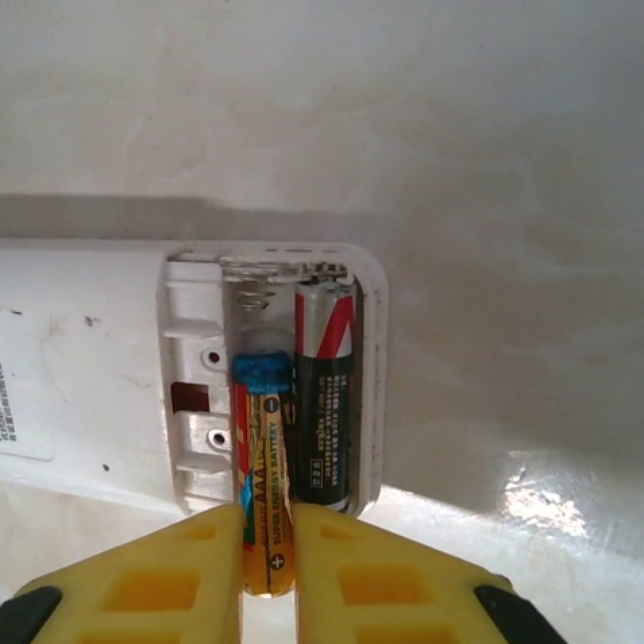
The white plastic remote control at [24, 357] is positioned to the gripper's left.
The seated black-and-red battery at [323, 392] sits 27 mm from the gripper's fingertips.
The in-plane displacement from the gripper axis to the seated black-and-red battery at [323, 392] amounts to 9 mm right and 25 mm up.
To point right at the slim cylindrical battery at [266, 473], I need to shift 1 mm left and 11 mm up.
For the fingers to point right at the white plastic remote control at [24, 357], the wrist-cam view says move up.
